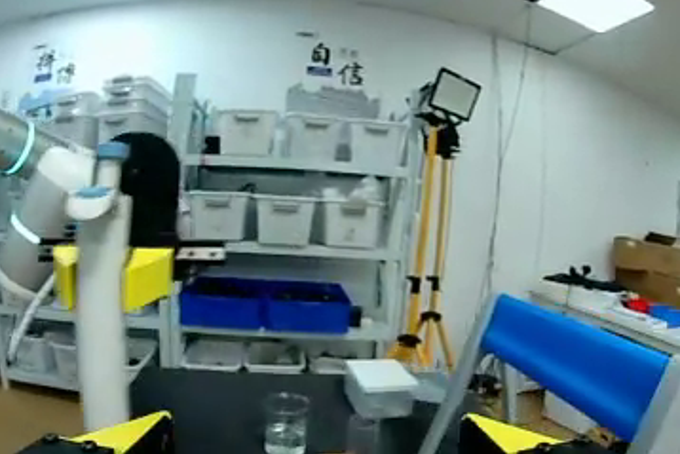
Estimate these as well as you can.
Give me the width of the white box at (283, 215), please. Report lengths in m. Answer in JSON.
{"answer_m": 0.247}

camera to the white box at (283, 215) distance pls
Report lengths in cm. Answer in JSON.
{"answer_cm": 183.2}

